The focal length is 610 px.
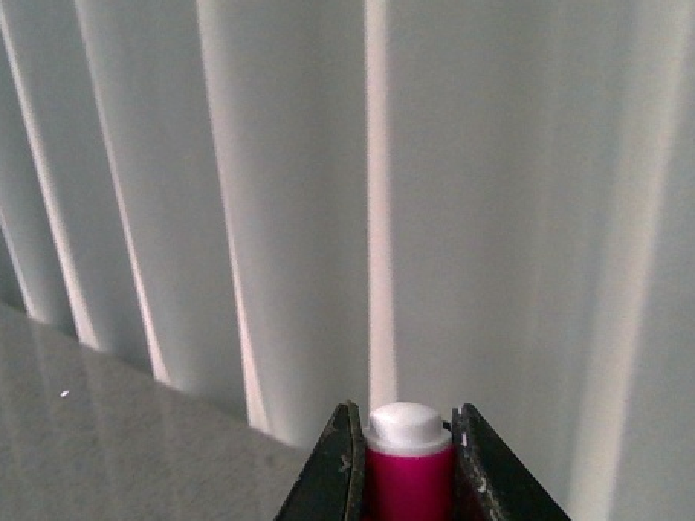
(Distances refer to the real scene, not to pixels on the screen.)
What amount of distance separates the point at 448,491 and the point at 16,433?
24.92 inches

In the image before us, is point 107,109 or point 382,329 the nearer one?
point 382,329

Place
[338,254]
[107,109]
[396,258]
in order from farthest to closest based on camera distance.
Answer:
[107,109], [338,254], [396,258]

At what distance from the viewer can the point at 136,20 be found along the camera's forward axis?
19.22 inches

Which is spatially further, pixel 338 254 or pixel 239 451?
pixel 239 451

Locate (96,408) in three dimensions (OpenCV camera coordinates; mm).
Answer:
(-263, 156, 626)

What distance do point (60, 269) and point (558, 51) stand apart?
2.129 feet

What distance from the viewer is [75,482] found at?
1.700 feet

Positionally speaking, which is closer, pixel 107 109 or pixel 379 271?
pixel 379 271

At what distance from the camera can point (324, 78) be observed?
0.418 meters

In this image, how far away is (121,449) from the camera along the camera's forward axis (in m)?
0.560

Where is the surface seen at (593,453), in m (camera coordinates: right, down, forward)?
(0.149, 0.117, 0.363)

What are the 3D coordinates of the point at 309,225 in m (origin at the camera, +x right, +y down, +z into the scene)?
(-0.030, -0.027, 0.472)

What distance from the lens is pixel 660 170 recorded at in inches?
10.74

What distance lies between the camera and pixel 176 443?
564 millimetres

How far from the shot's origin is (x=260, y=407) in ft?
1.864

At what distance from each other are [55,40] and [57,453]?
38.9 cm

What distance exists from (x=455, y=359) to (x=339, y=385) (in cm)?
13.9

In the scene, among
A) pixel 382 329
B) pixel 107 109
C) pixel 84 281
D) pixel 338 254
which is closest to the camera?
pixel 382 329

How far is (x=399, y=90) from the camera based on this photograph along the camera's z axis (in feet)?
1.148

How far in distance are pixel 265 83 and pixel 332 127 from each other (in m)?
0.056

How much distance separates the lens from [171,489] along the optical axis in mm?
505

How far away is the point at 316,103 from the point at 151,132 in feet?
0.597
